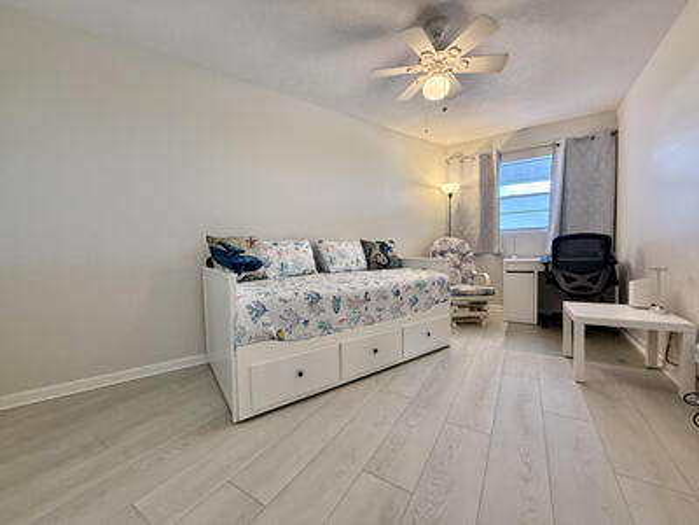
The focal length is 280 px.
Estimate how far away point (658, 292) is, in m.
2.028
